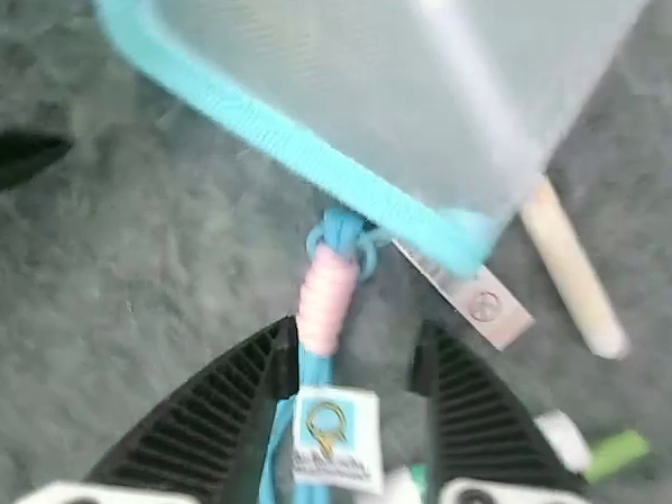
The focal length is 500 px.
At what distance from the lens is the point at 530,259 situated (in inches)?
6.90

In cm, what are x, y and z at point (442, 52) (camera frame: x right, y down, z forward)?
(3.4, -6.3, 16.1)

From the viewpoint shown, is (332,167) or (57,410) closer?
(332,167)

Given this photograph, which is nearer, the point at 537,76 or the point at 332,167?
the point at 332,167

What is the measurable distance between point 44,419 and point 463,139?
173 millimetres

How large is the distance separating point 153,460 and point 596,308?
0.15 meters

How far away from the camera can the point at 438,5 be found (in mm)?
157

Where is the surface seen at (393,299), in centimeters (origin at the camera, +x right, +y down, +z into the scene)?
(2.0, 1.6, 17.5)

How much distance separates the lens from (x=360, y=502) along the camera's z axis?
7.00 inches

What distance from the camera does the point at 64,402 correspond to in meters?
0.18

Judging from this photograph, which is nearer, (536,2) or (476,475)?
(476,475)

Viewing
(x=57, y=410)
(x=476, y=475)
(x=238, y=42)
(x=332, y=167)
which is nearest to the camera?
(x=476, y=475)

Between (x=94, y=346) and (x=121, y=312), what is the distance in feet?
0.05

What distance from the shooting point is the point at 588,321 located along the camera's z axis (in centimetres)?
17.3

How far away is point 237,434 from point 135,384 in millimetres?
101

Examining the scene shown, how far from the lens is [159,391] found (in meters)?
0.18

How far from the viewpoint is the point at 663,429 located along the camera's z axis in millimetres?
191

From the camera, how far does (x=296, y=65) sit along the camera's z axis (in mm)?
159

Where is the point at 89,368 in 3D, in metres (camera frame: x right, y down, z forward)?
(-0.085, 0.040, 0.175)

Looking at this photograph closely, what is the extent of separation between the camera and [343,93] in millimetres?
162

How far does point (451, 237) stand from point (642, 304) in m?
0.10

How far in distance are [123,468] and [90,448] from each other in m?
0.12

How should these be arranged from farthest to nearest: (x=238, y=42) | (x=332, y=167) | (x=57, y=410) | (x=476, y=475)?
(x=57, y=410)
(x=238, y=42)
(x=332, y=167)
(x=476, y=475)
